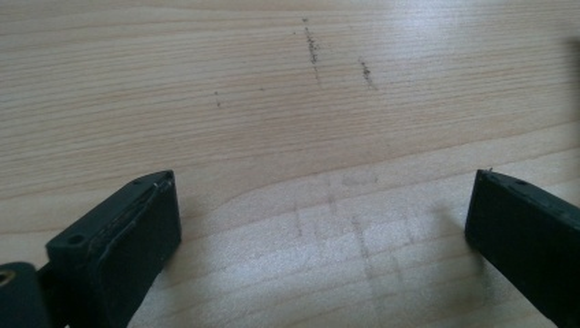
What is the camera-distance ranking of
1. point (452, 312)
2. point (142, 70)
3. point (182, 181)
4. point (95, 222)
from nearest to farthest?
point (95, 222), point (452, 312), point (182, 181), point (142, 70)

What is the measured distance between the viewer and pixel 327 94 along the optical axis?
0.402ft

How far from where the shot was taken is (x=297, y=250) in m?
0.10

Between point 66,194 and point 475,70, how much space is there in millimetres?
169

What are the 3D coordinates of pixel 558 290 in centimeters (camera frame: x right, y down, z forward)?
(5.6, 2.6, 6.1)

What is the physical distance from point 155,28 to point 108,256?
0.12 metres

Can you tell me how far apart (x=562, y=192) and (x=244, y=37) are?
0.14 m

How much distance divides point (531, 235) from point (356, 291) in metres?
0.05

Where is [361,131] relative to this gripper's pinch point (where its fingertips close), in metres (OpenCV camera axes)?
(0.018, -0.020, 0.001)

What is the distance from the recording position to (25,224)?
10.2 cm

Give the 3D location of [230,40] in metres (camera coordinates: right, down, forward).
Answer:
(-0.028, -0.058, 0.139)

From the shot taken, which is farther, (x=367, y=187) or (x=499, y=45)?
(x=499, y=45)

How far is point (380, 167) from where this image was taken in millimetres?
107

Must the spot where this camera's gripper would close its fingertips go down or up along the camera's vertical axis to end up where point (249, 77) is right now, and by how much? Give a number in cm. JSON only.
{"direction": "up", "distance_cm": 4.5}

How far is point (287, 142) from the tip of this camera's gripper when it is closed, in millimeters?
19

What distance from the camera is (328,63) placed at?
0.13 m

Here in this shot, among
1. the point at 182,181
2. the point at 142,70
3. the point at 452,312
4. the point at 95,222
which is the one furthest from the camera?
the point at 142,70

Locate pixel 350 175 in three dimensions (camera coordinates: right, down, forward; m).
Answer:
(0.022, 0.004, 0.106)

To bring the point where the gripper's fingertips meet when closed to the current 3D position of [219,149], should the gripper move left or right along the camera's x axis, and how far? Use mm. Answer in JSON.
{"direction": "left", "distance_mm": 36}

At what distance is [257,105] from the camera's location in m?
0.12

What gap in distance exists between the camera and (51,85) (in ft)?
0.43

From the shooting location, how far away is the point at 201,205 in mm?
103

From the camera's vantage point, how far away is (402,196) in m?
0.10

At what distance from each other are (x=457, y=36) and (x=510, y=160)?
6.5cm

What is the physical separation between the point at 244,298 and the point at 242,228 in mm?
21

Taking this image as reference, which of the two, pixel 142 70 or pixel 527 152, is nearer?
pixel 527 152

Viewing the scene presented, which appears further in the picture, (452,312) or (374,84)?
(374,84)
